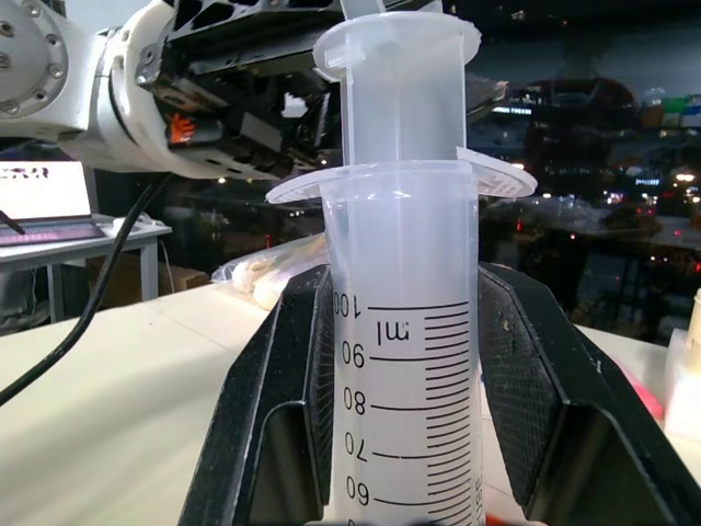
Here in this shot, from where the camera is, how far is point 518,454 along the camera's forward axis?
70 mm

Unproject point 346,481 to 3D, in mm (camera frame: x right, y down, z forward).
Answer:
(0, 47, 94)

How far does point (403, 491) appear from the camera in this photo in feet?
0.30

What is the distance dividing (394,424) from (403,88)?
2.71 inches

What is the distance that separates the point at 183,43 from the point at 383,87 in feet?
0.20

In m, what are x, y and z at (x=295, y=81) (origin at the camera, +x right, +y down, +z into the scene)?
(-0.016, -0.059, 0.139)

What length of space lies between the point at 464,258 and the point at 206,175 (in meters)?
0.12

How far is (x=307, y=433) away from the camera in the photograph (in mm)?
62

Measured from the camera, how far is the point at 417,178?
0.09 meters

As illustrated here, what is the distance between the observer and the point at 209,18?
0.12 metres

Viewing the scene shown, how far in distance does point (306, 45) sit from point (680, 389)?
0.46 meters

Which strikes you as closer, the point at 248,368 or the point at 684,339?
the point at 248,368

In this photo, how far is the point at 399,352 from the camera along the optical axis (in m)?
0.09

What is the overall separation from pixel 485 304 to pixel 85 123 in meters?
0.17

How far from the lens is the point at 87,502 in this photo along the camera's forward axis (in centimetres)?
31.0

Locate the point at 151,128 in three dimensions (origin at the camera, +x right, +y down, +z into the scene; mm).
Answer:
(-67, -47, 149)

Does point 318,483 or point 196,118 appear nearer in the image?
point 318,483

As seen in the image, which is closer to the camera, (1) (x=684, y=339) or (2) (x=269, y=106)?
(2) (x=269, y=106)

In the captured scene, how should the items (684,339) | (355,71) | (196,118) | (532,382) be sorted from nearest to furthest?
(532,382)
(355,71)
(196,118)
(684,339)

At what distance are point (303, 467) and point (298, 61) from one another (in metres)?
0.09

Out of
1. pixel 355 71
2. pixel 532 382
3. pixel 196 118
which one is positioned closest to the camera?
pixel 532 382

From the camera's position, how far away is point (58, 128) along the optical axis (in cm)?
17.5

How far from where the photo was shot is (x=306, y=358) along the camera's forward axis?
0.219ft
